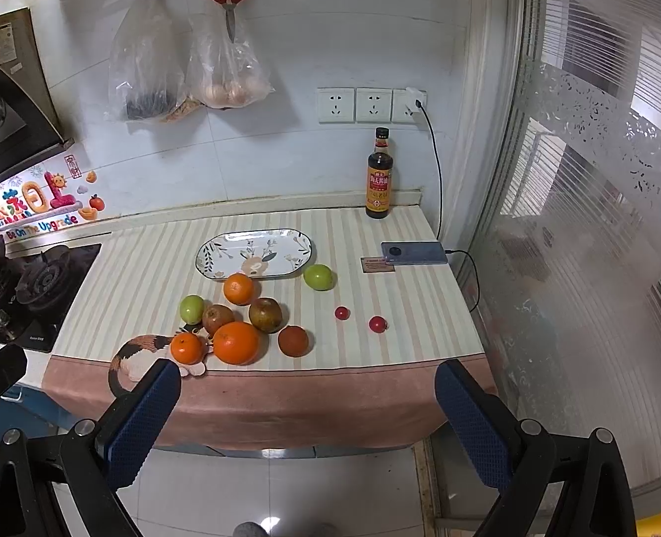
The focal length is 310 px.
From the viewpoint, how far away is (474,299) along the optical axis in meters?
0.765

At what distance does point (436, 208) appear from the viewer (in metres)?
0.885

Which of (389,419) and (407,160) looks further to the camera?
(407,160)

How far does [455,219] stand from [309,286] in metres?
0.427

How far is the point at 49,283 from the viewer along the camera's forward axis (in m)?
0.636

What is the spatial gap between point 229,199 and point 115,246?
1.297 ft

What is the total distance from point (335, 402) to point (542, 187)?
0.558m

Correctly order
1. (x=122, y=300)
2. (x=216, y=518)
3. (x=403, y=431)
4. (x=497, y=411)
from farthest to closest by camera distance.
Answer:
(x=216, y=518), (x=122, y=300), (x=403, y=431), (x=497, y=411)

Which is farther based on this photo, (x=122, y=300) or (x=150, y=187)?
(x=150, y=187)

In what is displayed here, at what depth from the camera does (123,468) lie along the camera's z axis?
0.058 meters

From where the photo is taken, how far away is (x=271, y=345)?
56.2 cm

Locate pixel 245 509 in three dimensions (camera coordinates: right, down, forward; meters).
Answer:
(-0.311, 0.940, 0.886)

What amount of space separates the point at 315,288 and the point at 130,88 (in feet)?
1.925

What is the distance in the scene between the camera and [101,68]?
1.522ft

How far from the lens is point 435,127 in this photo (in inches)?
27.97

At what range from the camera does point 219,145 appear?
70.1 cm

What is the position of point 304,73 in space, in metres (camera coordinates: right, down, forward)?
(-0.050, -0.440, 0.590)

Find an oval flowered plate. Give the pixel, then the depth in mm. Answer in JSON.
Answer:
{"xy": [255, 254], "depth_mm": 728}
